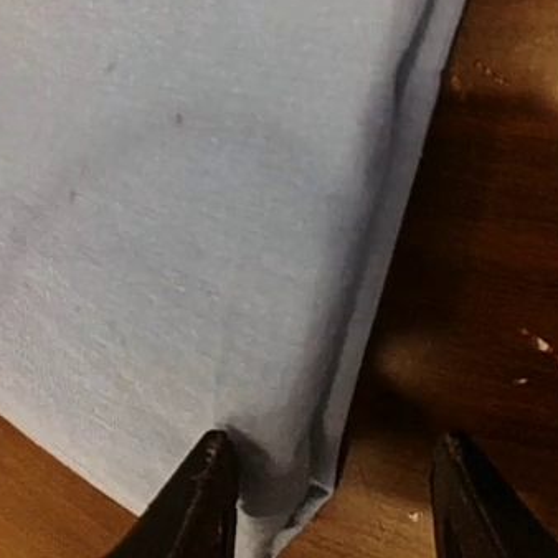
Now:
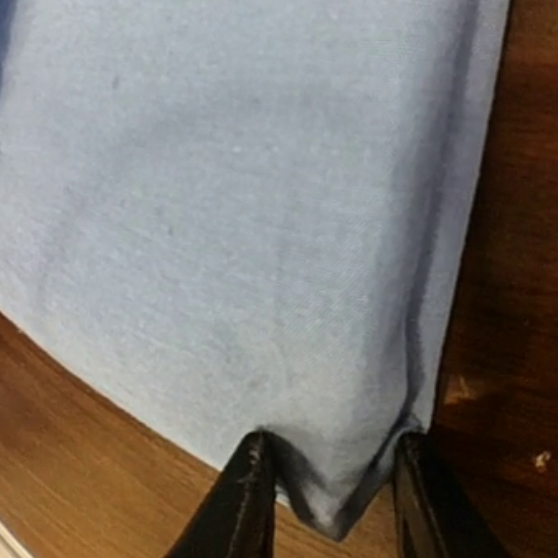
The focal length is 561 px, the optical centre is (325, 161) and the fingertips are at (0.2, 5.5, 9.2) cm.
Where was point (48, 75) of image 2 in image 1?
[4, 166]
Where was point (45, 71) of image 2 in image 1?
[0, 162]
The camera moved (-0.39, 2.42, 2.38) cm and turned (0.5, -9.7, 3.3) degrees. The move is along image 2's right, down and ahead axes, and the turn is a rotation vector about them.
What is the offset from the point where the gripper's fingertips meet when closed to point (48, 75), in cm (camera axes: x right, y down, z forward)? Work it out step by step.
Same point in image 1: (4, 166)
Lens distortion: too large to triangulate
Depth by eye ≈ 12.1 cm
Right of the camera ≈ -6.6 cm
Down from the camera ≈ -2.1 cm
From the fingertips = (right, down, depth) - fingertips = (-6.6, -2.1, 12.1) - (0.2, 5.5, 9.2) = (-6.8, -7.6, 2.9) cm
Between the fingers? no
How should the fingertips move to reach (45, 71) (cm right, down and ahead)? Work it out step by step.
Same point in image 1: (0, 162)
Lens distortion: too large to triangulate
Depth by eye ≈ 12.2 cm
Right of the camera ≈ -6.7 cm
Down from the camera ≈ -2.2 cm
From the fingertips = (right, down, depth) - fingertips = (-6.7, -2.2, 12.2) - (0.2, 5.5, 9.2) = (-6.9, -7.7, 3.0) cm
Between the fingers? no
